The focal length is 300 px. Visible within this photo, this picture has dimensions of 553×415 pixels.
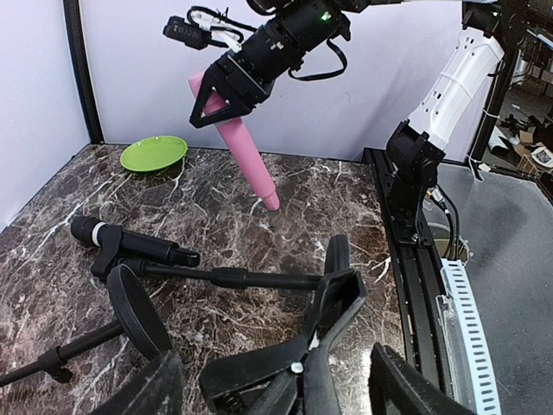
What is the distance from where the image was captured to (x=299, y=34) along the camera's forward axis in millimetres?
259

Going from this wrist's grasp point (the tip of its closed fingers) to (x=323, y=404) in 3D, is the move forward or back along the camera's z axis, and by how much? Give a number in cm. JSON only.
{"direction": "back", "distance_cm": 1.9}

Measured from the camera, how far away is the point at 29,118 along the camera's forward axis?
1.589ft

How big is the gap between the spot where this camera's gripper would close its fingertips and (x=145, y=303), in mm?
234

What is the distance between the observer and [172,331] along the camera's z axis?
318mm

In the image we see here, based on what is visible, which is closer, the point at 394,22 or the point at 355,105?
the point at 394,22

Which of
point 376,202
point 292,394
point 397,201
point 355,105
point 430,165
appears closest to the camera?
point 292,394

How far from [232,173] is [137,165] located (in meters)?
0.204

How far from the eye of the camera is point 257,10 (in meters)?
0.251

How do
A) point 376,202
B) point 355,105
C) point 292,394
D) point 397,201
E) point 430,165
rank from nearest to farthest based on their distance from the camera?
point 292,394
point 430,165
point 397,201
point 376,202
point 355,105

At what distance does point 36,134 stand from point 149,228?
15.67 inches

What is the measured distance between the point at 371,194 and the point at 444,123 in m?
0.204

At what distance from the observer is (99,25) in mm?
543

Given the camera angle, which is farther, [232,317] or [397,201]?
[397,201]

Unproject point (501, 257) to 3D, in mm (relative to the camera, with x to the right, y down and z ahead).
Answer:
(410, 85, 406)

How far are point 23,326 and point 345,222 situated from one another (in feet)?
1.695

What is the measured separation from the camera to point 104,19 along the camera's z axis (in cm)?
53.3

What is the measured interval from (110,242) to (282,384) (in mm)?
362

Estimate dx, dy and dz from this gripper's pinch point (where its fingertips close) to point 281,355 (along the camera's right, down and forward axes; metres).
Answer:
(0.001, -0.006, -0.004)

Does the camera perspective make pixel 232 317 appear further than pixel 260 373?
Yes

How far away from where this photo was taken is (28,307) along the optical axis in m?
0.312

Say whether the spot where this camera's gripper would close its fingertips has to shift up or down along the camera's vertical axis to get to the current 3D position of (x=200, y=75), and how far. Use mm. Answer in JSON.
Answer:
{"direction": "up", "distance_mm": 203}

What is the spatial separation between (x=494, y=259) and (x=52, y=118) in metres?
0.972

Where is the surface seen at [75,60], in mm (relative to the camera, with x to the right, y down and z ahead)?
(-493, -376, 577)

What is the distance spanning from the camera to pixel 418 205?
44.2cm

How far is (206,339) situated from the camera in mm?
314

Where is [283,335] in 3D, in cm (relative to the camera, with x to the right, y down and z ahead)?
(1.7, 14.6, 32.3)
